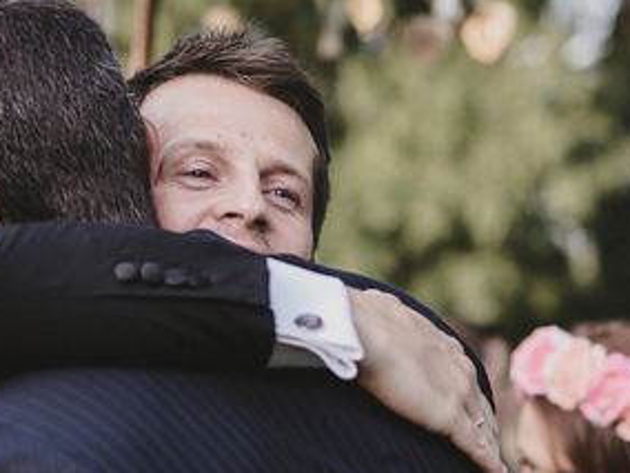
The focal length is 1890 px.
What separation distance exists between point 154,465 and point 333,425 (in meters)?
0.29

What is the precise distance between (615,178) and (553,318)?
220 centimetres

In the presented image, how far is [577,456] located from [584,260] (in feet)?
51.3

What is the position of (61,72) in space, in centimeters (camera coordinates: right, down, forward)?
(-27, -17, 198)

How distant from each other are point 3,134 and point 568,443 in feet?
8.30

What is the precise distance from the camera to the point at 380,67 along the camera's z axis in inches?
716

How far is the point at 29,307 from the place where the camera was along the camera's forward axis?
6.01 feet

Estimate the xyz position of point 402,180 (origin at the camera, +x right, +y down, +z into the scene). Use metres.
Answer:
(0.80, -0.51, 17.54)

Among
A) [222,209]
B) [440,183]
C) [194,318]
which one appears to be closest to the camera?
[194,318]

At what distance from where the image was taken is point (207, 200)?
2412 millimetres

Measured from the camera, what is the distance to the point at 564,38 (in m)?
18.5

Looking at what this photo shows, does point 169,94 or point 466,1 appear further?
point 466,1

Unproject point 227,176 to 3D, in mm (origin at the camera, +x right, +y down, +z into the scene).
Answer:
(-113, -77, 2442)

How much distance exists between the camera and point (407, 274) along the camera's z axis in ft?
59.5

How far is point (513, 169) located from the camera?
17.6 metres

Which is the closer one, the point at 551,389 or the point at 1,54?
the point at 1,54

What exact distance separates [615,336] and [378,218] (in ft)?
42.4

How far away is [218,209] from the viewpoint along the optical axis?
241 centimetres

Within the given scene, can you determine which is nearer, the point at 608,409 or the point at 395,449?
the point at 395,449

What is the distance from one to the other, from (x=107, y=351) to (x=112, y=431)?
116 millimetres

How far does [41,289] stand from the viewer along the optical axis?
1844 millimetres

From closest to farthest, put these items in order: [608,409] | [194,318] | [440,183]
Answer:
[194,318]
[608,409]
[440,183]

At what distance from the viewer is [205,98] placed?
2.50 metres
